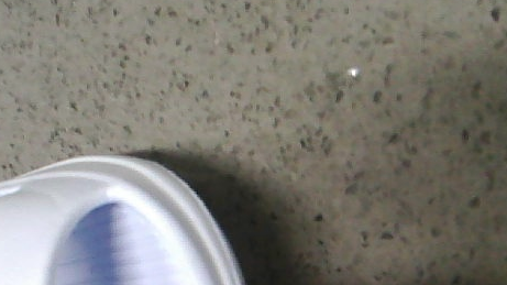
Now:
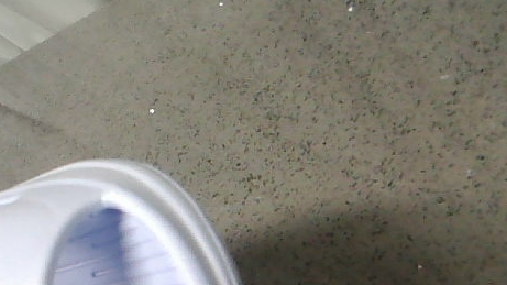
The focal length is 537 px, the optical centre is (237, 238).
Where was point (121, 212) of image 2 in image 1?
moved
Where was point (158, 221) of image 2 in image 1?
moved
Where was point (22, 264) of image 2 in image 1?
moved
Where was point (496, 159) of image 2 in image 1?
out of view
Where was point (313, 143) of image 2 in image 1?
out of view
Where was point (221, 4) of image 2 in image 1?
out of view
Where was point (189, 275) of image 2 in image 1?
moved
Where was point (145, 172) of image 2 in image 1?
moved
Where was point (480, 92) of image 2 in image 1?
out of view
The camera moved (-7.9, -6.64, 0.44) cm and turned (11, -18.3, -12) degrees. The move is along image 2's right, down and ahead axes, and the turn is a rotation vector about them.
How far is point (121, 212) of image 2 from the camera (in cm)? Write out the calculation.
Same point in image 1: it moved, so can't triangulate
Depth: about 13.8 cm
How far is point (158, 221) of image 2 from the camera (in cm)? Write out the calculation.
Same point in image 1: it moved, so can't triangulate
Depth: about 11.9 cm
